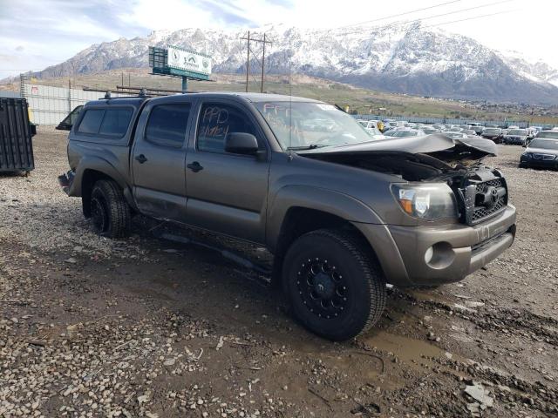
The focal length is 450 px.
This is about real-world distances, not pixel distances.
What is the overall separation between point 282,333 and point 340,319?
1.74 ft

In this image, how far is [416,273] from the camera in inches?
127

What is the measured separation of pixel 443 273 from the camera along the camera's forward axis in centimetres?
327

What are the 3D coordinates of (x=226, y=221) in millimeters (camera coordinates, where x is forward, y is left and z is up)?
(4305, 507, -122)

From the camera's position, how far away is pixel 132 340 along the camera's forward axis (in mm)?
3479

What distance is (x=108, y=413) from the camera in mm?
2684

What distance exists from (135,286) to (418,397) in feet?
9.53

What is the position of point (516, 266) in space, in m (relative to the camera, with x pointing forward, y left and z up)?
(5.53, -2.94, -0.71)

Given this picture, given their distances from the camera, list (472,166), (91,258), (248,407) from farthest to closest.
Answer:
(91,258) > (472,166) > (248,407)

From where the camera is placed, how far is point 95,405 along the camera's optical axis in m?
2.75

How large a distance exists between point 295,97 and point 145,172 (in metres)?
1.92

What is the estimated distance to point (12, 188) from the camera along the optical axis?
9438 mm

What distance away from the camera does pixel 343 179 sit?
344cm

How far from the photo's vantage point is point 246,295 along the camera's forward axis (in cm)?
440

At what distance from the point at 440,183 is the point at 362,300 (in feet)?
3.55

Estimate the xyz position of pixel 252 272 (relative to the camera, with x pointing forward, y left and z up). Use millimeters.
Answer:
(4926, 293, -695)

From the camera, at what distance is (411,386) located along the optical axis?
119 inches

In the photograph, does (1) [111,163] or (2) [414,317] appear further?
(1) [111,163]

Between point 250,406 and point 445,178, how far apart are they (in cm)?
221

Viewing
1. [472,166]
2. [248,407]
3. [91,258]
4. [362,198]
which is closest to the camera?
[248,407]

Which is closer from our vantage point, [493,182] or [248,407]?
[248,407]

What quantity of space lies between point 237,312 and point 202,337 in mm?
533

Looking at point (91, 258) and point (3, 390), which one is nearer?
point (3, 390)
